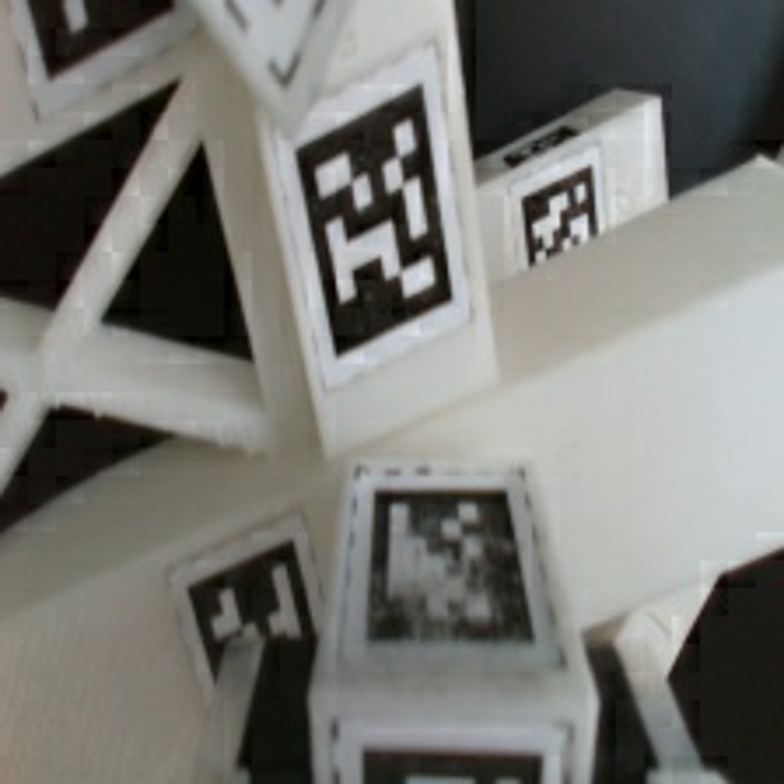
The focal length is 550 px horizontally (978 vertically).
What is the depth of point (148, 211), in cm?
10.1
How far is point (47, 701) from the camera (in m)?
0.110
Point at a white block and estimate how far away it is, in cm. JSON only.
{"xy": [390, 299], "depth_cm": 9.3}
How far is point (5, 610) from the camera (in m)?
0.108
